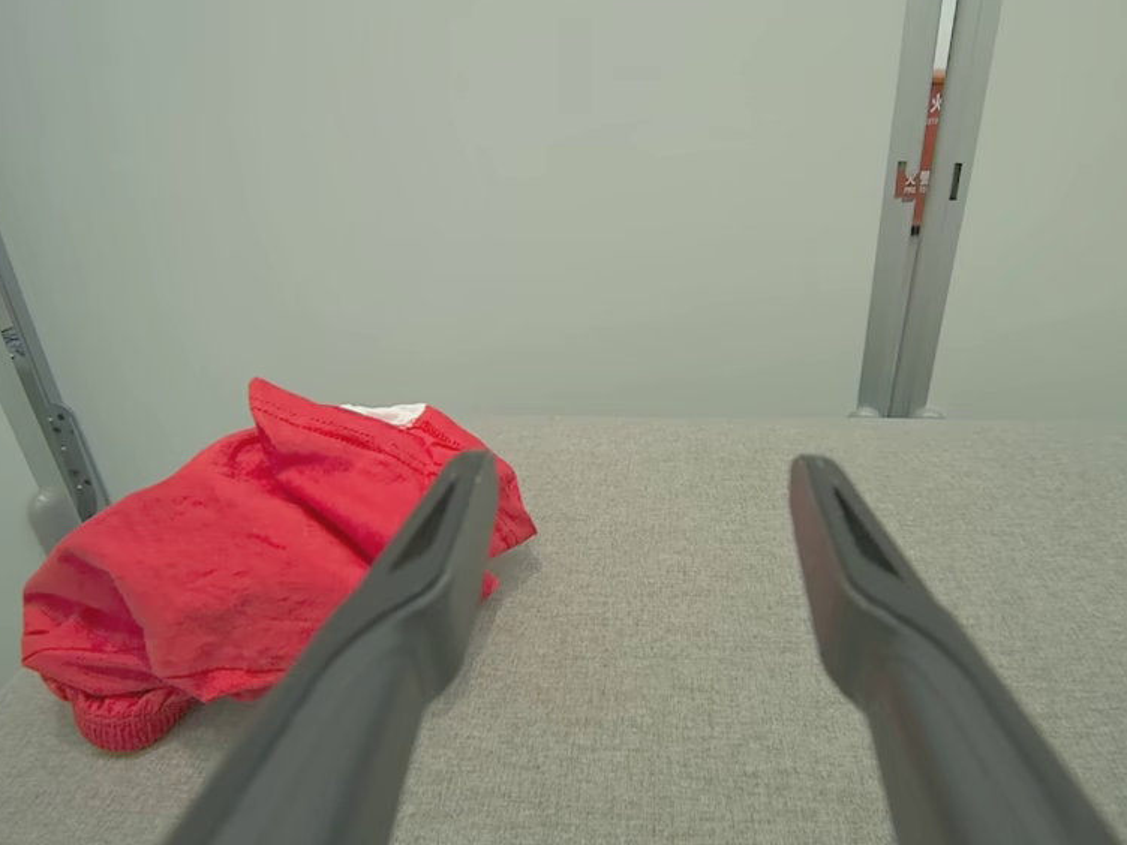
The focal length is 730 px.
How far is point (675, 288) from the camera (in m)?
0.78
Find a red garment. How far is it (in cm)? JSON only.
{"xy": [183, 594], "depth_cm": 24.9}
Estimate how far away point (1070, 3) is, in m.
0.63
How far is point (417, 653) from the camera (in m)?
0.08
